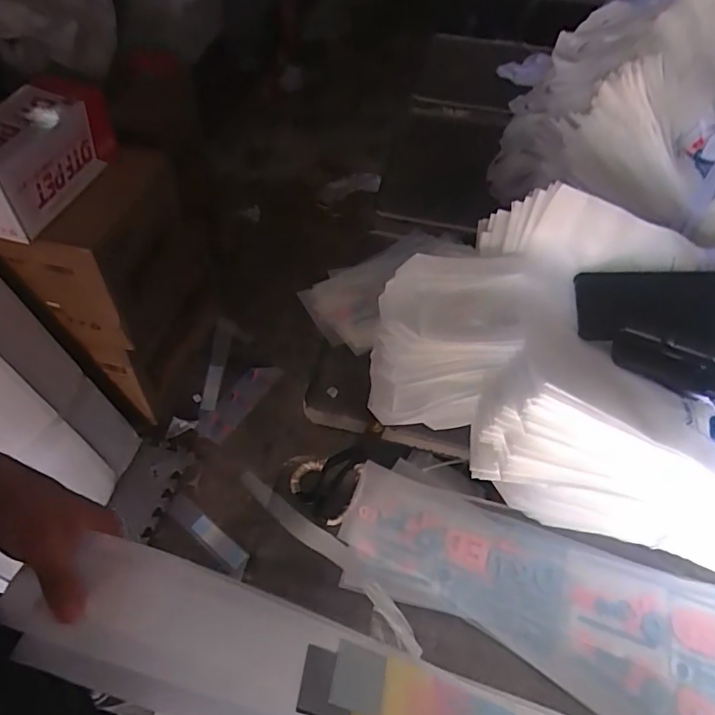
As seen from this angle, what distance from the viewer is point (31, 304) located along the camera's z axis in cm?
114.5

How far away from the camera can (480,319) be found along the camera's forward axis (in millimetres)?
531

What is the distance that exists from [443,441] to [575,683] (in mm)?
281

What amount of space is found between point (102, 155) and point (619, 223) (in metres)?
1.122

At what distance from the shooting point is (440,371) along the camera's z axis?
1.701 feet

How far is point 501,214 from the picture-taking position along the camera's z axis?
0.589 meters

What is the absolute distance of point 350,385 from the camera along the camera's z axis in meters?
0.712

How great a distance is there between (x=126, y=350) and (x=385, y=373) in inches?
36.92

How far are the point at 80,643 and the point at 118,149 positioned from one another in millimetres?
1201

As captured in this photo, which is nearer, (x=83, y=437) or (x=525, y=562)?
(x=525, y=562)

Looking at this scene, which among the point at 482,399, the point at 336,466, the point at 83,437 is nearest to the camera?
the point at 482,399

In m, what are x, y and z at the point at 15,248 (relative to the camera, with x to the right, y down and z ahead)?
(-0.701, -0.222, 1.010)

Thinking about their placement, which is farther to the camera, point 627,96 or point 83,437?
point 83,437

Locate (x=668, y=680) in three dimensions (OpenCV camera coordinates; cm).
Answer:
(30.6, 31.9, 50.9)

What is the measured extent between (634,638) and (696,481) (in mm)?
189

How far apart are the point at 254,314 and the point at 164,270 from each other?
52.1 centimetres

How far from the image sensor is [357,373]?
0.724 m

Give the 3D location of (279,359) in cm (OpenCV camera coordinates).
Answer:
(-30.7, 0.8, 198.6)

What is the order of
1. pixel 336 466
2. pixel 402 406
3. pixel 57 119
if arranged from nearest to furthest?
pixel 402 406 < pixel 336 466 < pixel 57 119

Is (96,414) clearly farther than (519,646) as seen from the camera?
Yes

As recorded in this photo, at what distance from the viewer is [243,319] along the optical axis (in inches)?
77.77

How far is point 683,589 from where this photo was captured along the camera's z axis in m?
0.562

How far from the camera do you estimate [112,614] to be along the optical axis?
0.337 meters
